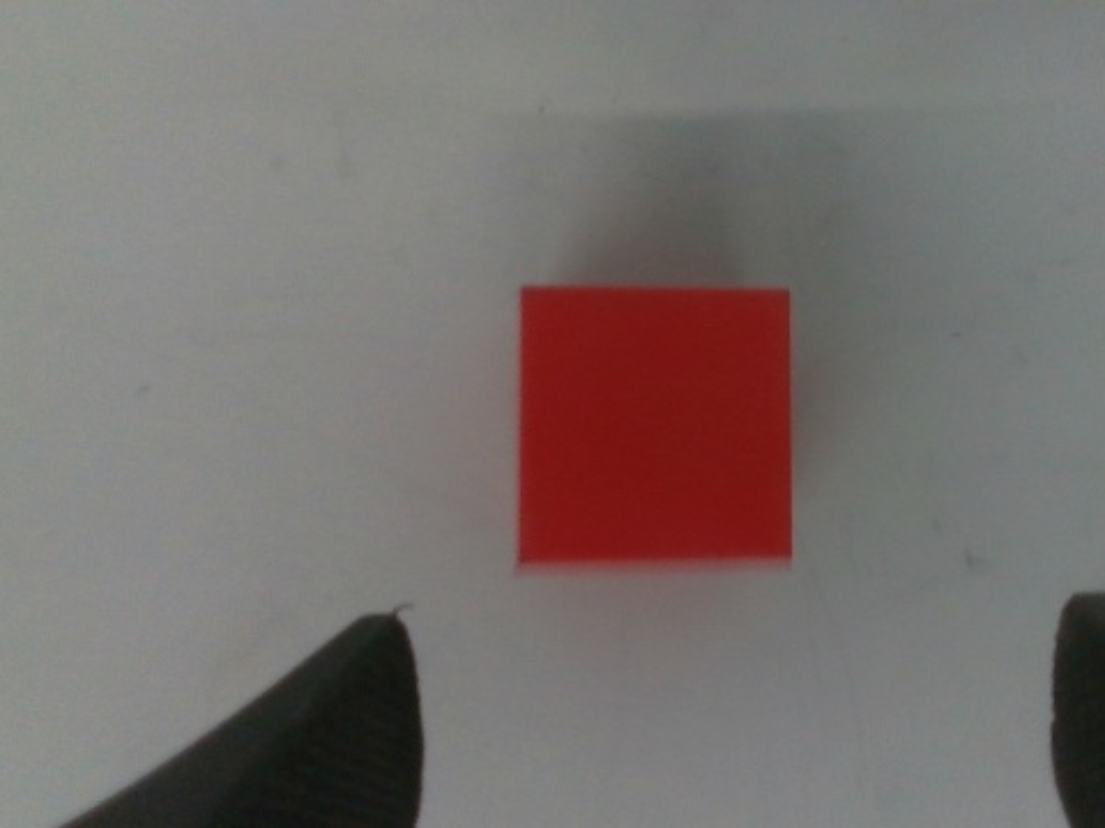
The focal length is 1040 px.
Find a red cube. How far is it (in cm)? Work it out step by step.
Location: (652, 440)
Endpoints: (654, 288), (654, 560)
Span in pixels = 560 - 288 = 272 px
Physical span ~ 5.0 cm
Distance = focal length * physical span / span in pixels = 1040 * 5.0 / 272 = 19.1 cm
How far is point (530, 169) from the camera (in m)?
0.24
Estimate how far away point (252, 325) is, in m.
0.23
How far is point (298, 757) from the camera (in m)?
0.09
